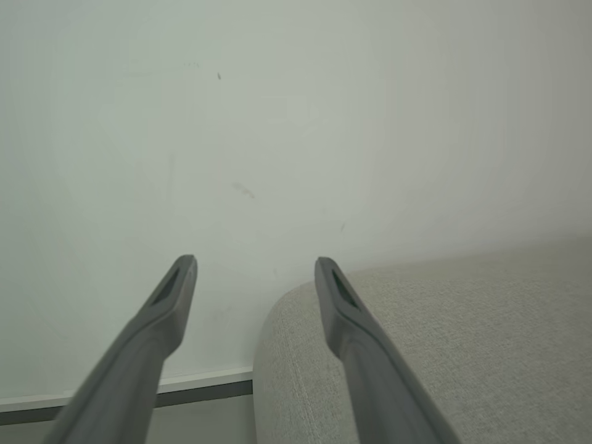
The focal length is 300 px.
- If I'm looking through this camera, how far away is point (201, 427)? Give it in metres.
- Roughly 0.531 metres
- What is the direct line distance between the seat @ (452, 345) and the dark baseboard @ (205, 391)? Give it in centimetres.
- Roughly 51.8 centimetres
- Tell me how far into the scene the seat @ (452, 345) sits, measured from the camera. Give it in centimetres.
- Roughly 26.1 centimetres
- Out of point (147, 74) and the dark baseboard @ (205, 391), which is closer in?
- Point (147, 74)
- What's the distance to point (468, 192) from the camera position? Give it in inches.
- Roughly 22.0 inches
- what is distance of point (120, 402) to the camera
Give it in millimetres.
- Roughly 55 millimetres
